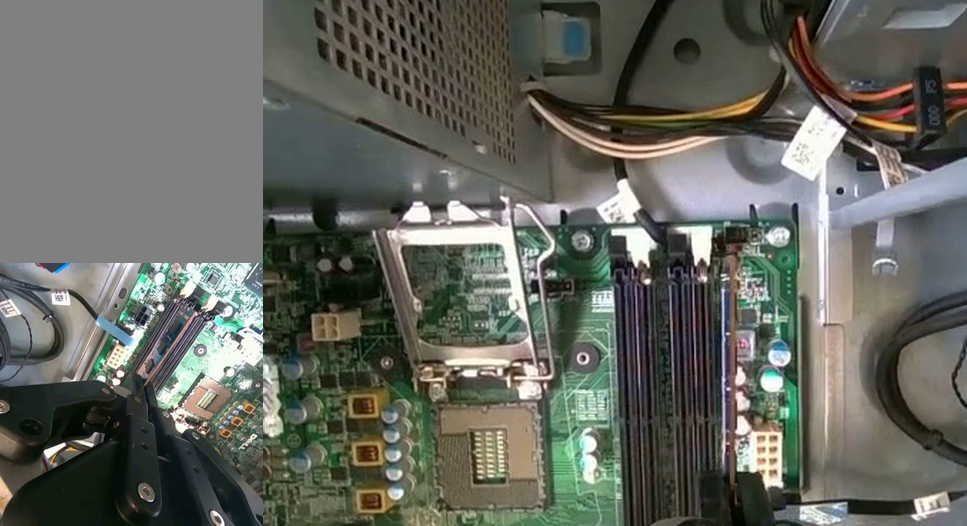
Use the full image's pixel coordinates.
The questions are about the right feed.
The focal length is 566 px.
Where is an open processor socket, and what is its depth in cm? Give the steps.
Position in the image: (489, 458)
Edges: (488, 406), (492, 509)
Apparent size = √((492 − 488)² + (509 − 406)²) = 103 px
Real size ≈ 4.0 cm
Distance = focal length × real size ÷ apparent size = 566 × 4.0 ÷ 103 = 22.0 cm
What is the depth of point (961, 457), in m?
0.21
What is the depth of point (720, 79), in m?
0.21
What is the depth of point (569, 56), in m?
0.21
